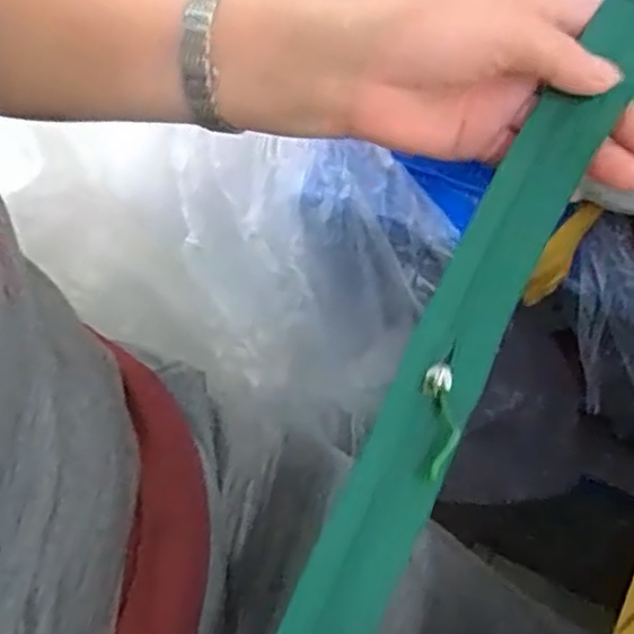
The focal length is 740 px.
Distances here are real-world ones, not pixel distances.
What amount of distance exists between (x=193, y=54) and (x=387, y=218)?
10.47 inches

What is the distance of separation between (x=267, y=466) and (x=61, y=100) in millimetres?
200

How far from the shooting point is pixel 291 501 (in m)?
0.372

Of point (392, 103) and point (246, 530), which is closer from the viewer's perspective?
point (392, 103)

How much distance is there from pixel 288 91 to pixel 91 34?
89 mm

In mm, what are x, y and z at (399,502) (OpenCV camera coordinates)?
(29, 64, 253)

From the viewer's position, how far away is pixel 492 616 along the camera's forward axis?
35.7cm

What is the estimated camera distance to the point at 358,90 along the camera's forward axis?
0.930 feet

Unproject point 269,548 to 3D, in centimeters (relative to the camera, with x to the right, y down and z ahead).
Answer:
(-2.3, 11.2, 35.5)

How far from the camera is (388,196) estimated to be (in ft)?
1.812

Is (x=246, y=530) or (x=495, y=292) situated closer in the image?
(x=495, y=292)

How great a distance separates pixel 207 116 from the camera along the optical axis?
317mm

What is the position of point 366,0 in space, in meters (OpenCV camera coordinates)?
(0.018, -0.115, 0.273)

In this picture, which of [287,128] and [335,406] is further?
[335,406]

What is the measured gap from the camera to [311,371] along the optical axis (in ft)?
2.047

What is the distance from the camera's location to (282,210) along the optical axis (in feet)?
1.870

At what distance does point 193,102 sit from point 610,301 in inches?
13.55

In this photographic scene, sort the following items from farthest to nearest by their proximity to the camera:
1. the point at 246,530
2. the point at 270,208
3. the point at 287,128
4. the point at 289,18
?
1. the point at 270,208
2. the point at 246,530
3. the point at 287,128
4. the point at 289,18

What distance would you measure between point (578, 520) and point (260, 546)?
0.383 metres

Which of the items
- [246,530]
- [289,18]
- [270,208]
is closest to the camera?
[289,18]

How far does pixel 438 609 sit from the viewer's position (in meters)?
0.350

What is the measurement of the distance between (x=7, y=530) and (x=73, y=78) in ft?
0.626

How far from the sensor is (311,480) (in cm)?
38.3
